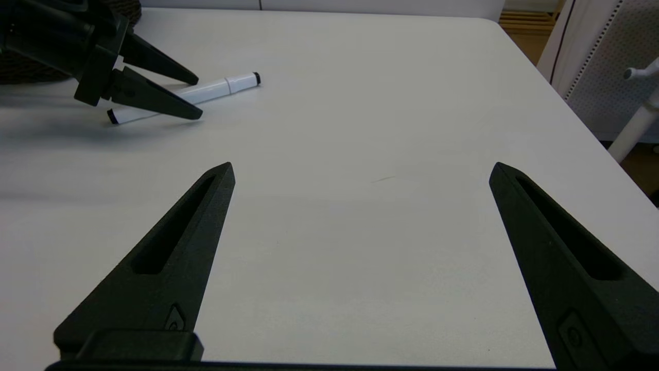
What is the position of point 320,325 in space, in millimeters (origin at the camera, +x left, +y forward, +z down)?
(6, 205, 85)

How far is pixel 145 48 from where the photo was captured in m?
0.33

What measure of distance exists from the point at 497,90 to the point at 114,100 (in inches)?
16.77

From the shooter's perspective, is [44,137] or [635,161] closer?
[44,137]

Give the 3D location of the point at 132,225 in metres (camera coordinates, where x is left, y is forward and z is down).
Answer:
(0.151, 0.253, 0.029)

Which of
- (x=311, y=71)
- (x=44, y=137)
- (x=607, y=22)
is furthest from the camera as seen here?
(x=607, y=22)

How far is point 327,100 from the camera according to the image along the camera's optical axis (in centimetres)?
39.0

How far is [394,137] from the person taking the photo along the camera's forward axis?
0.34 metres

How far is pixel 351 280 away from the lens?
227 millimetres

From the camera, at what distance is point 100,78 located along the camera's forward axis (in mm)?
268

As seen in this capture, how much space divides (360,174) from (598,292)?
0.23 meters

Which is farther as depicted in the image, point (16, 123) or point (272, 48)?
point (272, 48)

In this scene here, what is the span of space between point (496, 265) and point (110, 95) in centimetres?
33.7

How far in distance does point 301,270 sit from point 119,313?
16.8 cm

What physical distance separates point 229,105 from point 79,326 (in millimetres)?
339

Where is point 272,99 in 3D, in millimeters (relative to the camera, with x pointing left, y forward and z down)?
(67, 388, -103)

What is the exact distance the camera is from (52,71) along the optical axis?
1.266ft

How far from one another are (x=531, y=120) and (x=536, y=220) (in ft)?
1.09

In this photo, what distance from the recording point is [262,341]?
197mm

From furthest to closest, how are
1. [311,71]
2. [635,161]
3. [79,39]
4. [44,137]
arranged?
[635,161] → [311,71] → [44,137] → [79,39]

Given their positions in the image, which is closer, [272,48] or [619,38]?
[272,48]

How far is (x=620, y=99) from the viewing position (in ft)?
3.50

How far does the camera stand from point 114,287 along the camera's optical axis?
0.07m
